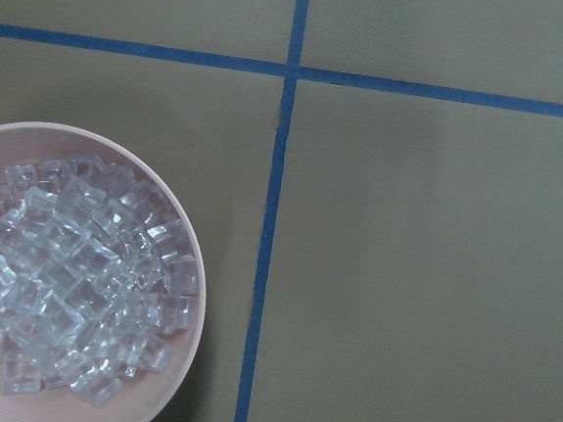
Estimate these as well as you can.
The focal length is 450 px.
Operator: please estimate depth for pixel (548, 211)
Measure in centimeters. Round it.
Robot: approx. 36 cm
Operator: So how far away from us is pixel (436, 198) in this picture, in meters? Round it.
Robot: approx. 0.36 m
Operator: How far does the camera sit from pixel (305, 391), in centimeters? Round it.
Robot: approx. 36 cm
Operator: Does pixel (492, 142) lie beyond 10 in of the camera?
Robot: yes
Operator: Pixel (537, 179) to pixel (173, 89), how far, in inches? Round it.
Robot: approx. 12 in
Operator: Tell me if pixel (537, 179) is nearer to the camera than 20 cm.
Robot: no
